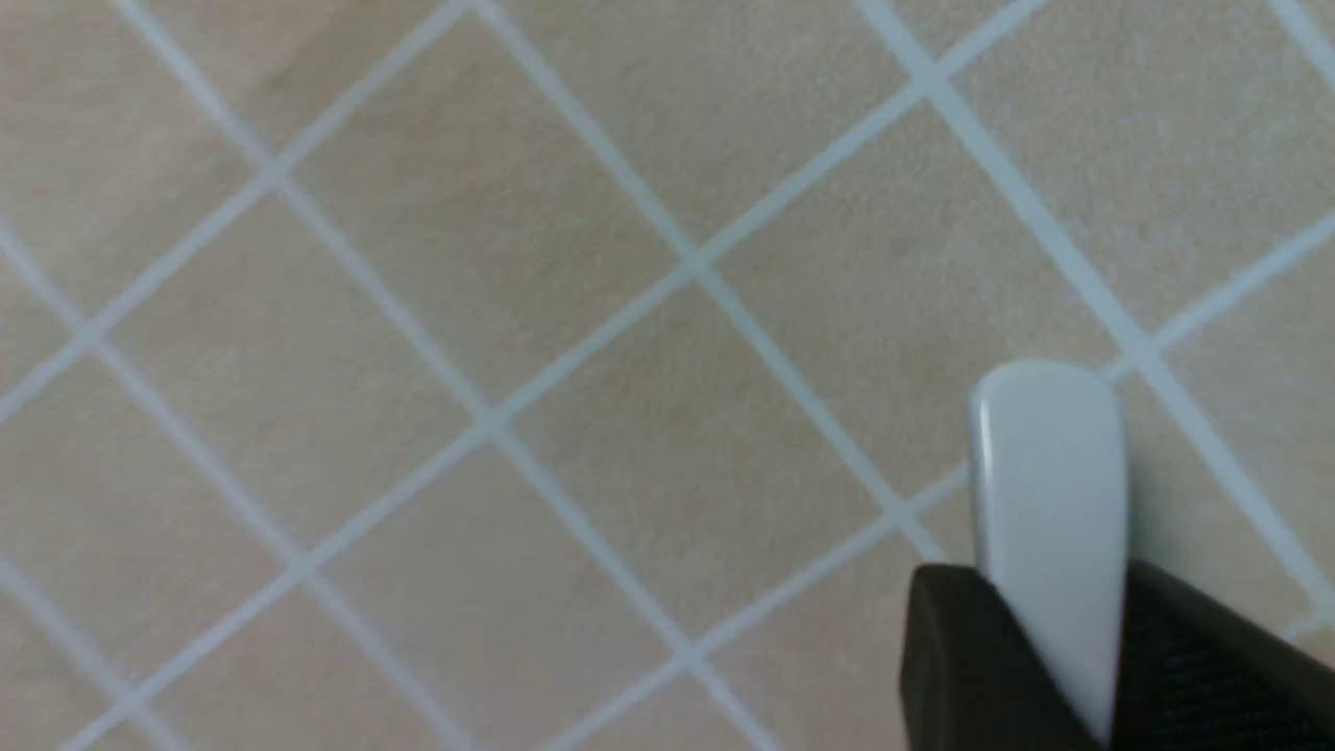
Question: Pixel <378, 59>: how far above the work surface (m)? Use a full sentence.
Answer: Measured up from the work surface, pixel <378, 59> is at 0.000 m.

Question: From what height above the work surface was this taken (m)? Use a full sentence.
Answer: The lens's height over the work surface is 0.136 m.

